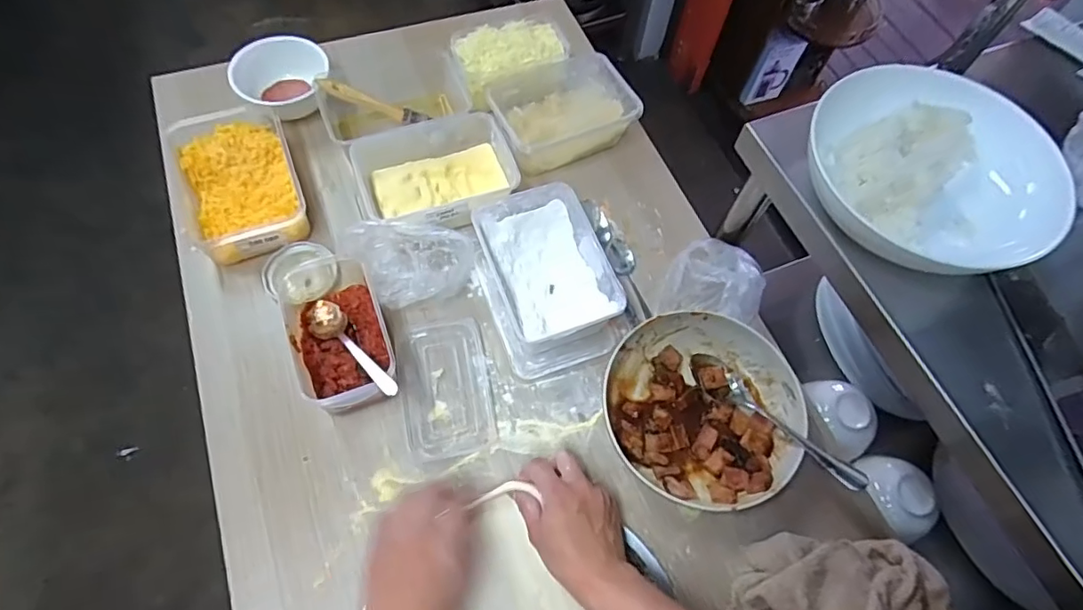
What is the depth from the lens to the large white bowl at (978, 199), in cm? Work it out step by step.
Opposite edges: (809, 172), (1070, 172)
Real span parallel to the image plane ≈ 23.7 cm
Apparent span = 1070 − 809 = 261 px
Focal length ≈ 550 px
Depth = focal length × real span ÷ apparent span = 550 × 23.7 ÷ 261 = 49.9 cm
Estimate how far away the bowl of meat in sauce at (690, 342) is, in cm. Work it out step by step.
Opposite edges: (602, 408), (807, 408)
Real span parallel to the image plane ≈ 21.1 cm
Apparent span = 807 − 602 = 205 px
Depth = focal length × real span ÷ apparent span = 550 × 21.1 ÷ 205 = 56.6 cm
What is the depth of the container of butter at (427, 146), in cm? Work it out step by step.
Opposite edges: (352, 169), (519, 170)
Real span parallel to the image plane ≈ 20.0 cm
Apparent span = √((519 − 352)² + (170 − 169)²) = 167 px
Depth = focal length × real span ÷ apparent span = 550 × 20.0 ÷ 167 = 65.9 cm
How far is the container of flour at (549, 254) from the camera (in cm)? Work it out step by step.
Opposite edges: (514, 194), (581, 332)
Real span parallel to the image plane ≈ 16.9 cm
Apparent span = √((581 − 514)² + (332 − 194)²) = 153 px
Depth = focal length × real span ÷ apparent span = 550 × 16.9 ÷ 153 = 60.8 cm
